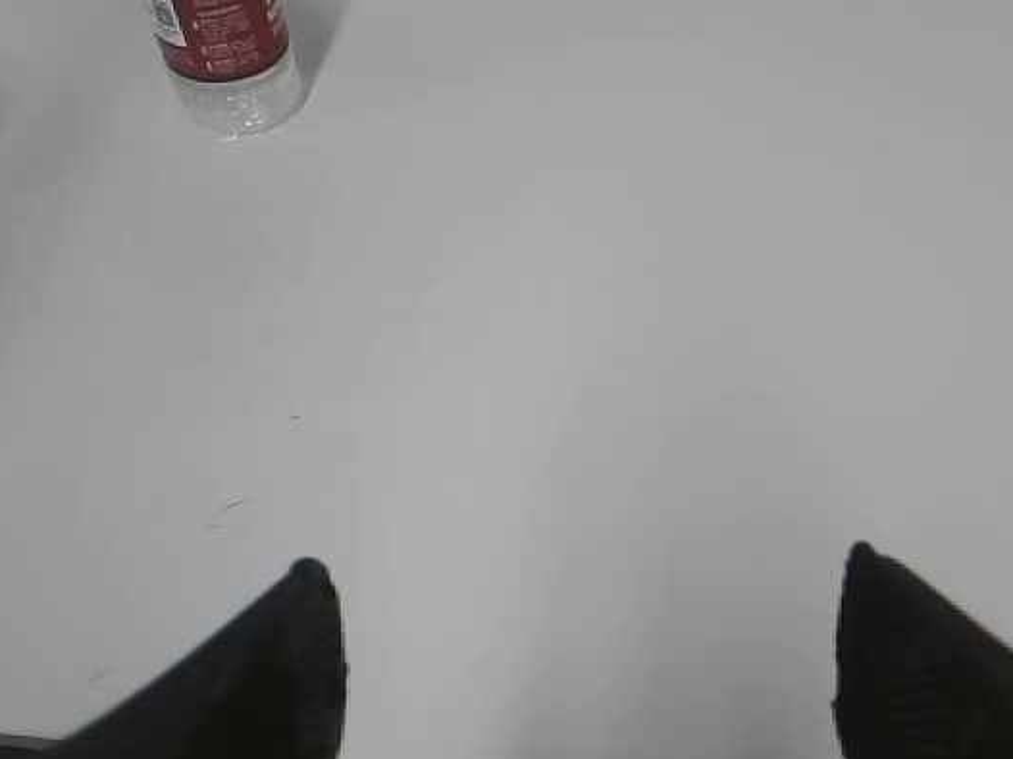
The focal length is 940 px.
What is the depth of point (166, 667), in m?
0.343
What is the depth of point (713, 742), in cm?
33.7
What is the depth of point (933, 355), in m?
0.443
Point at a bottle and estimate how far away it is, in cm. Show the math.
Pixel: (226, 49)
Endpoints: (170, 75), (288, 40)
Apparent size = sqrt((288 - 170)**2 + (75 - 40)**2) = 123 px
Real size ~ 6.2 cm
Distance = focal length * real size / apparent size = 940 * 6.2 / 123 = 47.4 cm
